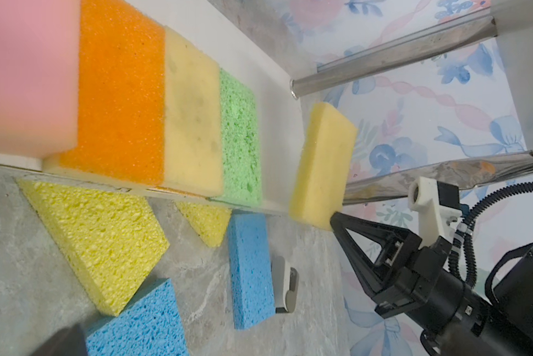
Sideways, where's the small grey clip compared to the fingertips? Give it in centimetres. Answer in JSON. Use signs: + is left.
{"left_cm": -3.1}
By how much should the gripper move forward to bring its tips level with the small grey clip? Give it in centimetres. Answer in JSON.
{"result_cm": 29.4}
